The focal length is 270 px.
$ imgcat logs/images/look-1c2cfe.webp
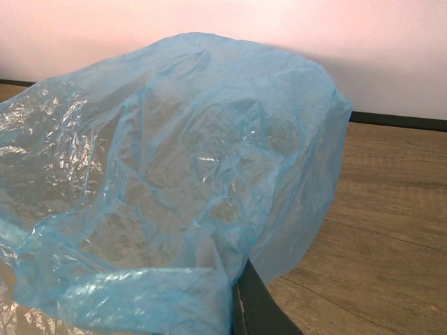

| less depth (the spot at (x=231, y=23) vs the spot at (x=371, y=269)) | spot at (x=371, y=269) |
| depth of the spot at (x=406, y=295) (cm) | 28 |
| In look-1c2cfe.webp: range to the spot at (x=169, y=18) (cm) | 41 |
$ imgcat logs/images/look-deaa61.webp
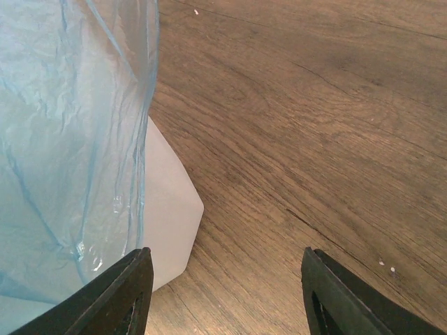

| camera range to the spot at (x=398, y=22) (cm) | 29 |
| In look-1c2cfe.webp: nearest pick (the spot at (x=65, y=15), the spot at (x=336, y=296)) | spot at (x=336, y=296) |
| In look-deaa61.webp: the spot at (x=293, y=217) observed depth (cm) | 24 |
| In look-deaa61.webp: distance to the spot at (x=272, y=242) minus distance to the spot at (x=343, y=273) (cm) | 17 |
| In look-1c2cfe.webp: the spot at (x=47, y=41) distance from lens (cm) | 54 |
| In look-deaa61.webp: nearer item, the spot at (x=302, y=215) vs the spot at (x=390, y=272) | spot at (x=390, y=272) |
